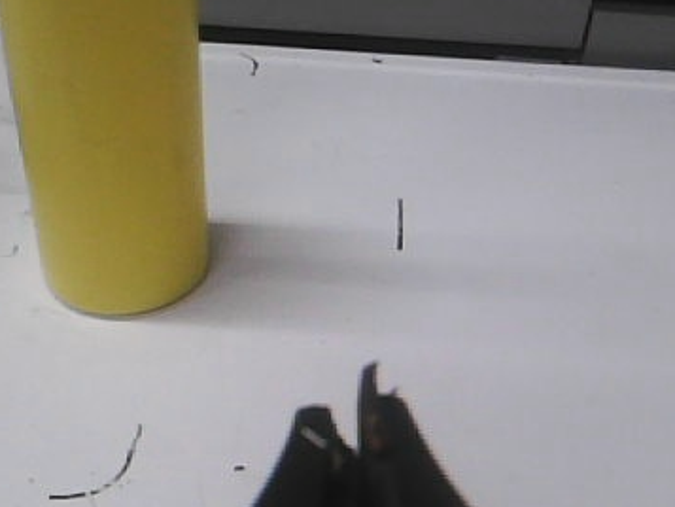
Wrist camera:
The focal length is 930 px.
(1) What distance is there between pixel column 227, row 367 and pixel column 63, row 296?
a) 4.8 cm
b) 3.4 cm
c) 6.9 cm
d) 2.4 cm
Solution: c)
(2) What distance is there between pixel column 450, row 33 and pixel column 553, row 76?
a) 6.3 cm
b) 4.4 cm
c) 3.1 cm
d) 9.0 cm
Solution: a)
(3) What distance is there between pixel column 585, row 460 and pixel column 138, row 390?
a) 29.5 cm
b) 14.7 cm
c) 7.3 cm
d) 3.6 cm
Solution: b)
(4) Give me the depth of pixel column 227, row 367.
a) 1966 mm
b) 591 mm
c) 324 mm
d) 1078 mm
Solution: c)
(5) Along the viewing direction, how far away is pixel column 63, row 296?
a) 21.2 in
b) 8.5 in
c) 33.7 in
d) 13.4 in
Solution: d)
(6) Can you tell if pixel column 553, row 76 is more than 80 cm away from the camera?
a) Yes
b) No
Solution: b)
